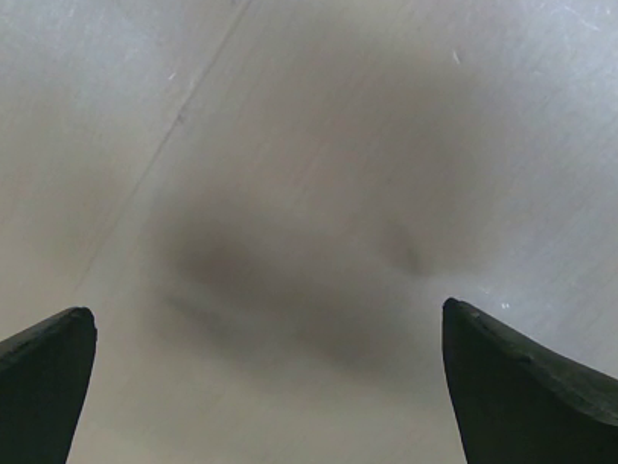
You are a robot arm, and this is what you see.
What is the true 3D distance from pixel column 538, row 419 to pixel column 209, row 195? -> 99 millimetres
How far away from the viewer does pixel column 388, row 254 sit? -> 164 millimetres
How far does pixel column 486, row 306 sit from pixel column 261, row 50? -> 91 millimetres
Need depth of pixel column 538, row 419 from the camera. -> 94 millimetres
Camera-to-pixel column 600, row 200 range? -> 154 millimetres
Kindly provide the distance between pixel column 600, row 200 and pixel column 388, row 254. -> 55 millimetres
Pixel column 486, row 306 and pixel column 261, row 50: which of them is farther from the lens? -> Pixel column 486, row 306
